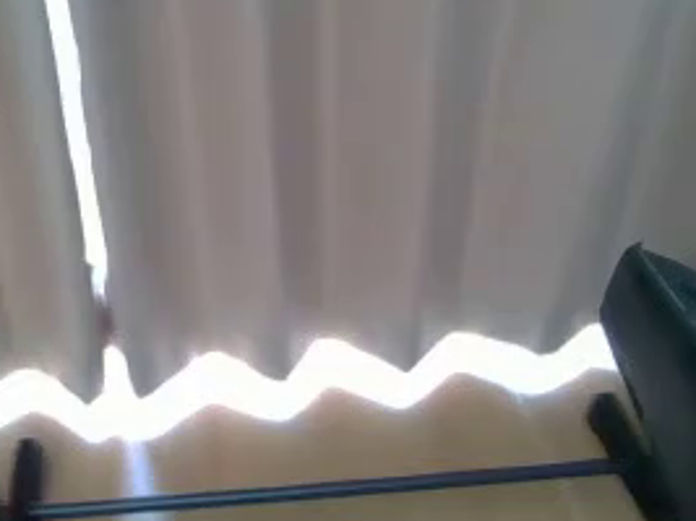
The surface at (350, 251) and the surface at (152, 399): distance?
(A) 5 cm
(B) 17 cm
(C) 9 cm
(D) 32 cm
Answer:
D
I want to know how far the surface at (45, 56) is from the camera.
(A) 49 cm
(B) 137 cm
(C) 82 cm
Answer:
C
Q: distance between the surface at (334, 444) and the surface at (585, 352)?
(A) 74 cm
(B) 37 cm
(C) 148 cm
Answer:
B
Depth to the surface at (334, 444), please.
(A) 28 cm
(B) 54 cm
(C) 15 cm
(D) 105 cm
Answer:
D
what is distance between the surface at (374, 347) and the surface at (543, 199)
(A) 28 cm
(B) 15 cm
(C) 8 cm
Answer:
A
